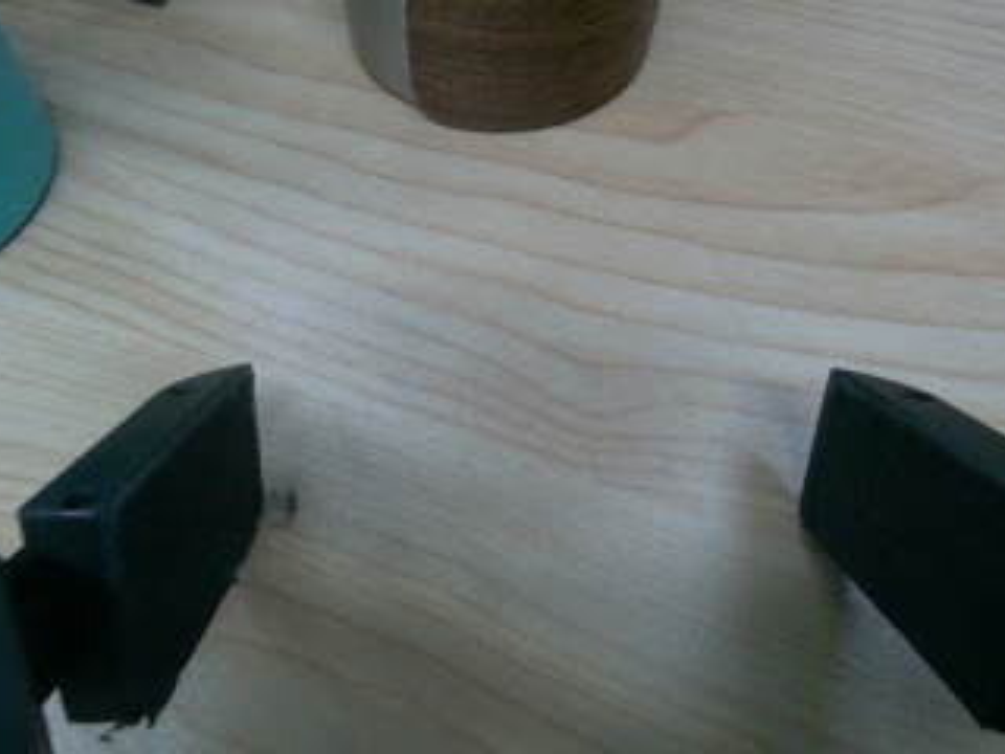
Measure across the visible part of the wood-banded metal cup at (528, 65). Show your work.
Physical size ≈ 5.8 cm
Endpoints: (362, 65), (642, 65)
Size in pixels = 642 − 362 = 280 px
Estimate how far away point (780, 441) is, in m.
0.108
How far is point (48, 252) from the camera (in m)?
0.126
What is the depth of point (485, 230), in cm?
12.7
